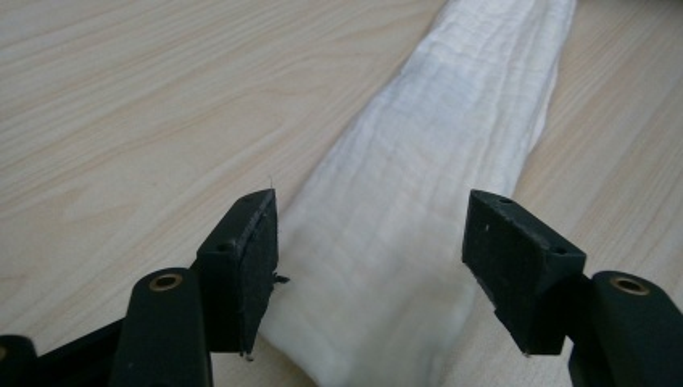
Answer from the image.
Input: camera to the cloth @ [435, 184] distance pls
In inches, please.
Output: About 6.0 inches from the camera.
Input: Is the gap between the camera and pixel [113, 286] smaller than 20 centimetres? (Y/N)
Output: Y
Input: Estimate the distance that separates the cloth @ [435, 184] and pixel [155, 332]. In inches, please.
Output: approx 4.9 inches
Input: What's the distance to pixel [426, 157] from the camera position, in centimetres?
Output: That's 15.9 centimetres.
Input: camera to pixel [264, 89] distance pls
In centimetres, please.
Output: It's 17.7 centimetres away.
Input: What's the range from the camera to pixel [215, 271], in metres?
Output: It's about 0.068 metres away.
